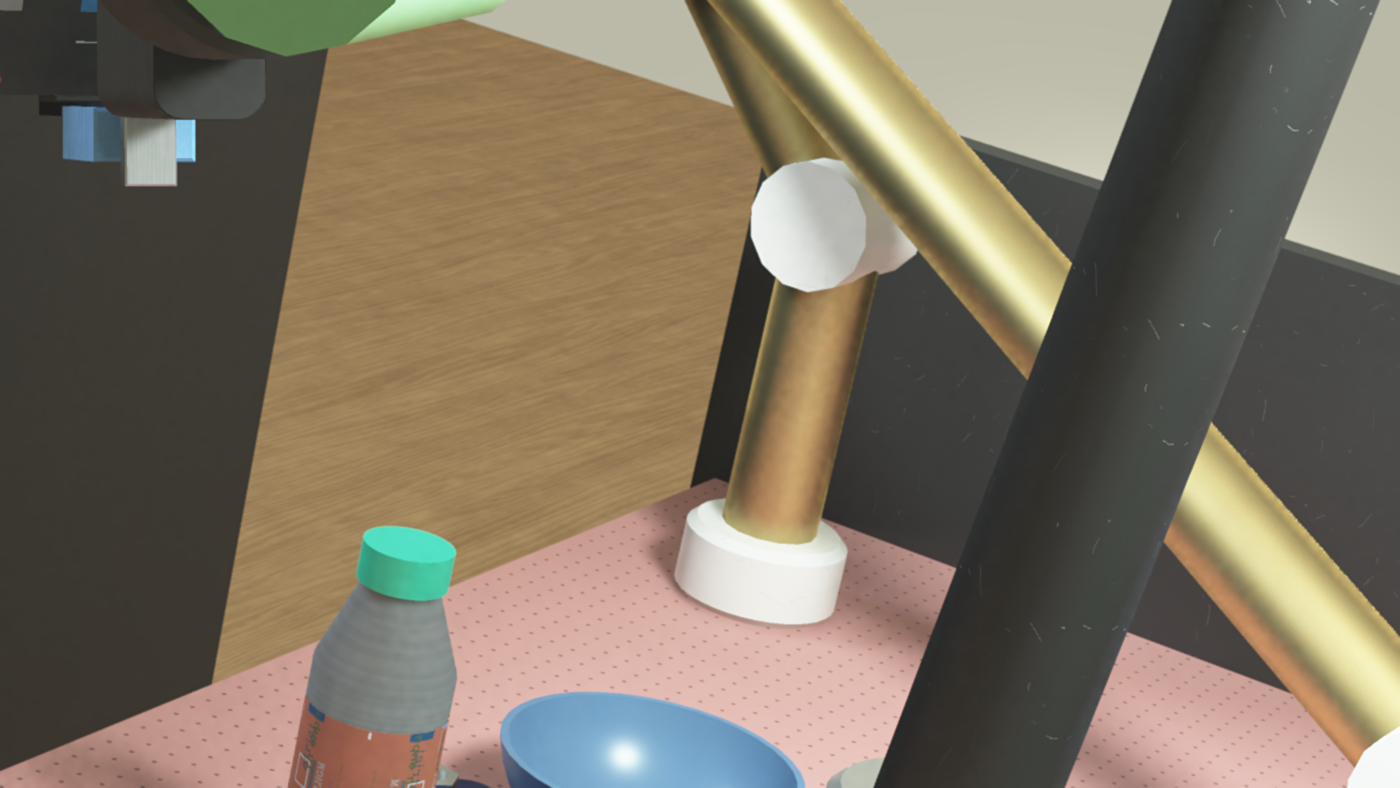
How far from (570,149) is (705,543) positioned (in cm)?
399.2

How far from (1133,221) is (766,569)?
2.182 ft

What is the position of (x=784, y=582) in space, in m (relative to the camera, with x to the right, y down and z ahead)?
(0.037, 0.081, 1.486)

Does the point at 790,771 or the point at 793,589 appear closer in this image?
the point at 790,771

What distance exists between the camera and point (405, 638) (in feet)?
3.584

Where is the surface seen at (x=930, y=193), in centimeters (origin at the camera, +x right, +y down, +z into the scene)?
(9.1, -7.9, 135.5)

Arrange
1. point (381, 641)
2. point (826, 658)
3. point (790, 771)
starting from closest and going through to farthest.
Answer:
point (381, 641), point (790, 771), point (826, 658)

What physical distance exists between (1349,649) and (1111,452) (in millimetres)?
394

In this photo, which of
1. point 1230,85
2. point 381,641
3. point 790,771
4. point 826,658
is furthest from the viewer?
point 826,658

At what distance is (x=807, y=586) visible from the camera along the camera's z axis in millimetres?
1491

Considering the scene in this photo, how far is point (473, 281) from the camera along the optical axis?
4614mm

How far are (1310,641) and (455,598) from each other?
0.395 meters

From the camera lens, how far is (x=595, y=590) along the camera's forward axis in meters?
1.494

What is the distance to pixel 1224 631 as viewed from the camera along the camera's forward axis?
156.7 centimetres

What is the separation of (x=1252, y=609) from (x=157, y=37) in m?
0.570

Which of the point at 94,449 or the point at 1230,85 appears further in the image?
the point at 94,449

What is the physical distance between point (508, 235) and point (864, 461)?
10.725 ft

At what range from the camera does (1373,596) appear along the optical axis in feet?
5.023

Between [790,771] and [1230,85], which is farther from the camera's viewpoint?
[790,771]

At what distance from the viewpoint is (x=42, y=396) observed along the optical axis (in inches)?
64.44

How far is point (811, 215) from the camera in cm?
144.7

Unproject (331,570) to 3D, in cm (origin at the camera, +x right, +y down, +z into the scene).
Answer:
(-37.4, 17.9, 349.1)

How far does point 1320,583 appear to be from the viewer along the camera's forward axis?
122.8 centimetres
